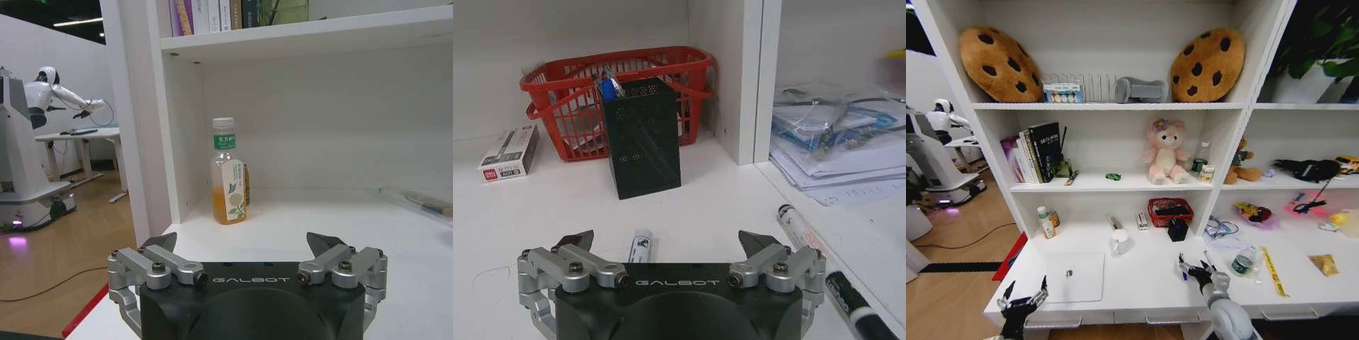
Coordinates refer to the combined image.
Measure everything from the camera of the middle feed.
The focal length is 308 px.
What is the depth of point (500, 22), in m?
0.476
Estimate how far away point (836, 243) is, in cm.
24.8
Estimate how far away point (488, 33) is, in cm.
48.1
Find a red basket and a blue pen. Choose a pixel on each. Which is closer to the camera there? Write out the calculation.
Red basket: pixel (582, 123), depth: about 39.2 cm
Blue pen: pixel (609, 90), depth: about 27.9 cm
Depths: 27.9 < 39.2
Closer: blue pen
